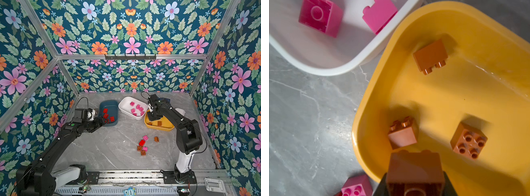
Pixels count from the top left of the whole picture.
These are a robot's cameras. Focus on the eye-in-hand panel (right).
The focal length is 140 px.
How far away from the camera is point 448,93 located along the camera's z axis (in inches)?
6.81

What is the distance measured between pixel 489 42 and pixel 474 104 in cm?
7.8

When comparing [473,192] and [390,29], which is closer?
[390,29]

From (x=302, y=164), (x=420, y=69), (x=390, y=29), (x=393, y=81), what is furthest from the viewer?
(x=302, y=164)

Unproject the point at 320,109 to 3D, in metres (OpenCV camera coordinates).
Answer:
(-0.111, 0.016, 0.202)

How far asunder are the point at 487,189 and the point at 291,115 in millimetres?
302

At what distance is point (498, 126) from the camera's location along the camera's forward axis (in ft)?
0.563

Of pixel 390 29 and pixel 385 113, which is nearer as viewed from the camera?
pixel 390 29

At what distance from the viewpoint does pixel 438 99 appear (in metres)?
0.175

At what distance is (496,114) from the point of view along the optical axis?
0.169 m

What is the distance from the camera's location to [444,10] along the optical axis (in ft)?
0.337

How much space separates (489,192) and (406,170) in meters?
0.189

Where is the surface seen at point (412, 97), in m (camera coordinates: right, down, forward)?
(0.018, 0.000, 0.178)

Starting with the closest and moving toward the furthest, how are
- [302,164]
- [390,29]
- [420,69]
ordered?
[390,29], [420,69], [302,164]

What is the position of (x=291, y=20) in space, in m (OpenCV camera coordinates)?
(-0.106, -0.071, 0.145)

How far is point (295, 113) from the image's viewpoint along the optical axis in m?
0.207

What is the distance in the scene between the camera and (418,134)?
0.607 ft

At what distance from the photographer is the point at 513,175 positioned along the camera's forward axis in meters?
0.178

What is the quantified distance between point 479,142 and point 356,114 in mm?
146

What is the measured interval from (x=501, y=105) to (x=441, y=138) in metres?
0.087

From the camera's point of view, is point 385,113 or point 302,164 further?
point 302,164

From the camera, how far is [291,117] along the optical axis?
0.208m

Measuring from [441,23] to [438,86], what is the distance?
0.228 feet
